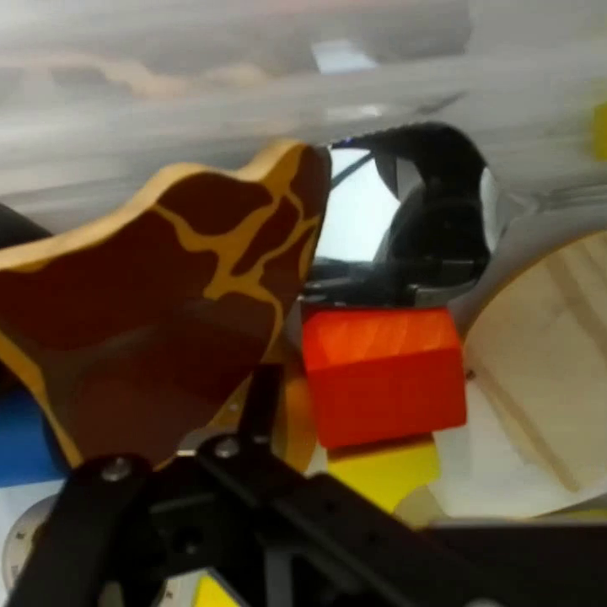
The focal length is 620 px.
Determine if the orange block at column 384, row 389 sits right or left of the brown steak-shaped toy at column 158, row 329 in the picture.
=> Right
Is the 20 centimeters finger gap too small to fit the brown steak-shaped toy at column 158, row 329? Write 1 for yes and 0 for no.
=> 0
